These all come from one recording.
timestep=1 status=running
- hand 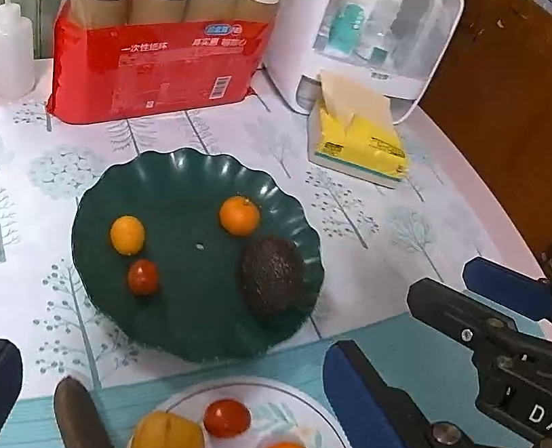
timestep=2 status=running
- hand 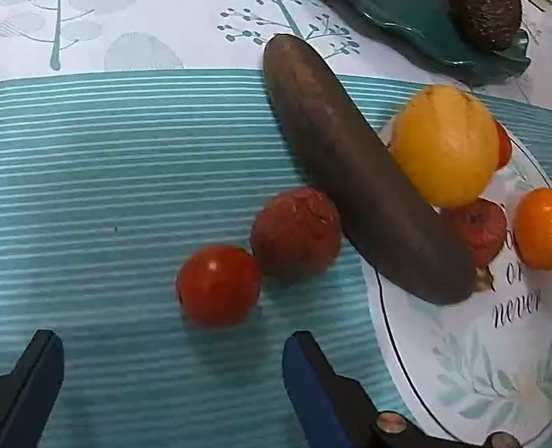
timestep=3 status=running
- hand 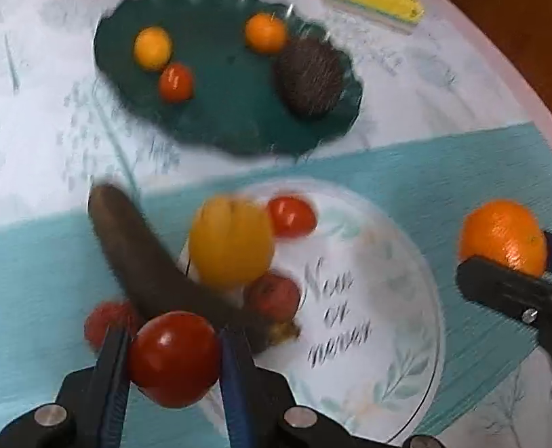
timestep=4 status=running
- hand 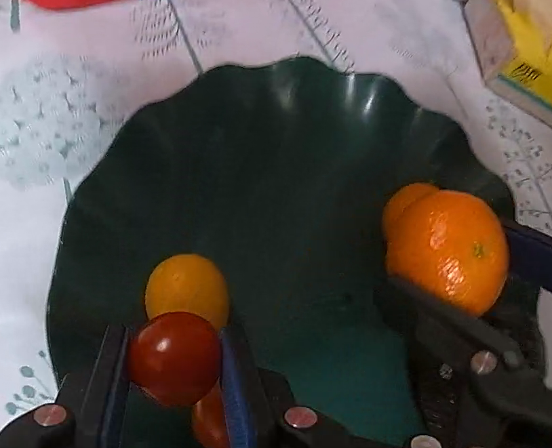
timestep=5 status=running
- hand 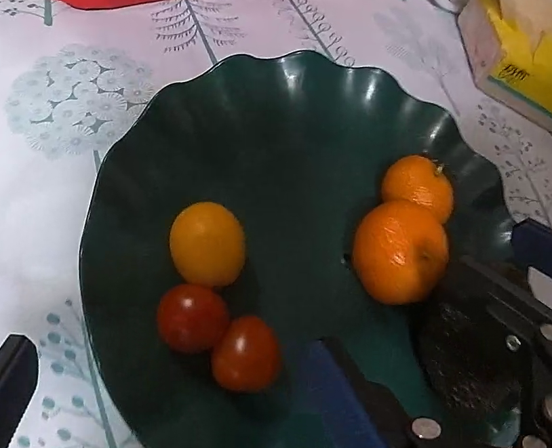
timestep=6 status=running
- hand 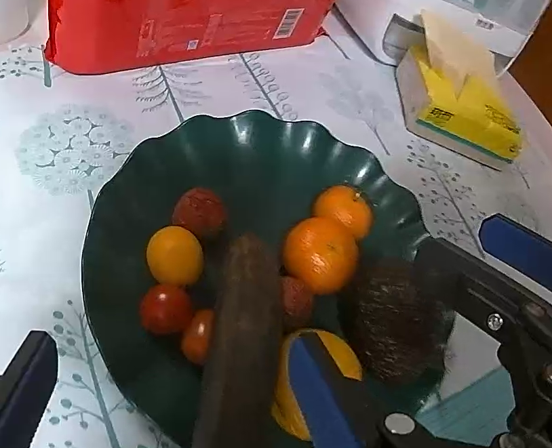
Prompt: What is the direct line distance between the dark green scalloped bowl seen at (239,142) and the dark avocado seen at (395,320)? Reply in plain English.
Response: roughly 16.2 centimetres

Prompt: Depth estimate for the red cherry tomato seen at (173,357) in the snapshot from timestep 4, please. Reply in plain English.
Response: That's 10.2 centimetres.

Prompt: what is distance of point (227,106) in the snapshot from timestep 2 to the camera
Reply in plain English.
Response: About 18.0 centimetres from the camera.

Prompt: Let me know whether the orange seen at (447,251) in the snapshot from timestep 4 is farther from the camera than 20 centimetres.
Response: No

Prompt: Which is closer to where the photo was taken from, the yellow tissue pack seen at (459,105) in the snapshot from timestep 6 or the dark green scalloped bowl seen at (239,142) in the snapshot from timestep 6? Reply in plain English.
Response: That's the dark green scalloped bowl.

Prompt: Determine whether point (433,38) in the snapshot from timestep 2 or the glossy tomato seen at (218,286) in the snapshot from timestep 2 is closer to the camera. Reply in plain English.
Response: That's the glossy tomato seen at (218,286) in the snapshot from timestep 2.

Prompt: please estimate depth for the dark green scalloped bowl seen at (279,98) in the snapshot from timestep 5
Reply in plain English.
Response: Estimated at 22.5 centimetres.

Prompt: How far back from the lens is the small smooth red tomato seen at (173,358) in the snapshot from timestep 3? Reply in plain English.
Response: 9.9 centimetres.

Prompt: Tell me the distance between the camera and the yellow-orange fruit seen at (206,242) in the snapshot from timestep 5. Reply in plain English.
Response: About 16.1 centimetres.

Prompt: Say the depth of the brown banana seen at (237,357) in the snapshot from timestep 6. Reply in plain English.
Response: 17.3 centimetres from the camera.

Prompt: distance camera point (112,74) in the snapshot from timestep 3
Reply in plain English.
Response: About 28.8 centimetres from the camera.

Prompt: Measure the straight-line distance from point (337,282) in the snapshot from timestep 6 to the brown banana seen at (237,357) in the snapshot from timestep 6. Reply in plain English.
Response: Approximately 8.7 centimetres.

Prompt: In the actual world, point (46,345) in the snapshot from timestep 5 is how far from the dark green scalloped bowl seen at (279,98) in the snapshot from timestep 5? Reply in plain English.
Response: That's roughly 17.3 centimetres.

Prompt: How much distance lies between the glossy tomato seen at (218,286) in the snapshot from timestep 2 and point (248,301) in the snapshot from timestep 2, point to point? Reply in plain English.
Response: Roughly 1.3 centimetres.

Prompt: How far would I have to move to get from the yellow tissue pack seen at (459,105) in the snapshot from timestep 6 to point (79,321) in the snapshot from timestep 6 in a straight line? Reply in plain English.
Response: About 37.3 centimetres.

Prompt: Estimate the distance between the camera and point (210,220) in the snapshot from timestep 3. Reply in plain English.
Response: It's about 22.2 centimetres away.

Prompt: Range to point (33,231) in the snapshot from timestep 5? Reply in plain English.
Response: Around 17.2 centimetres.

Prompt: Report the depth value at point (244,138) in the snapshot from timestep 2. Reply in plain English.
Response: Maybe 17.6 centimetres.

